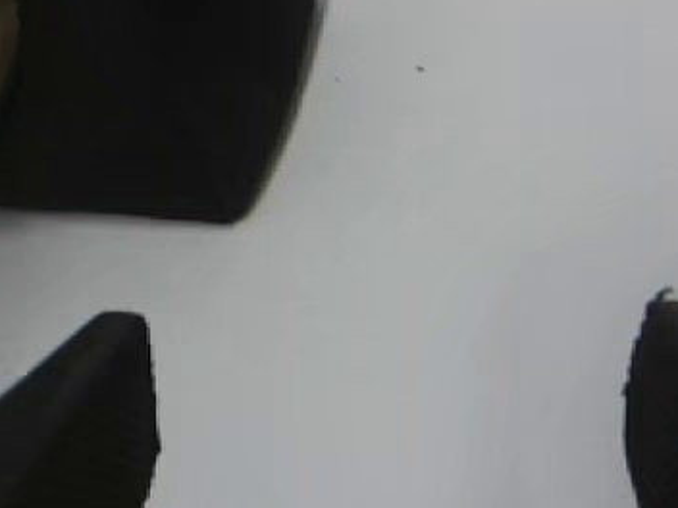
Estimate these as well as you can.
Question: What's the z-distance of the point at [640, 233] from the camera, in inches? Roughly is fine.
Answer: about 16 in

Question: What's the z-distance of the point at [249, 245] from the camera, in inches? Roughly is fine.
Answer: about 17 in

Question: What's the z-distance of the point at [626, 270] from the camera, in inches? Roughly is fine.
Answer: about 15 in

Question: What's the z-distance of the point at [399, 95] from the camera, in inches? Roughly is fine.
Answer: about 18 in

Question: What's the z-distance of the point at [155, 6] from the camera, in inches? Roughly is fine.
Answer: about 14 in

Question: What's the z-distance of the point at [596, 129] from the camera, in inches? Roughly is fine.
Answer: about 17 in

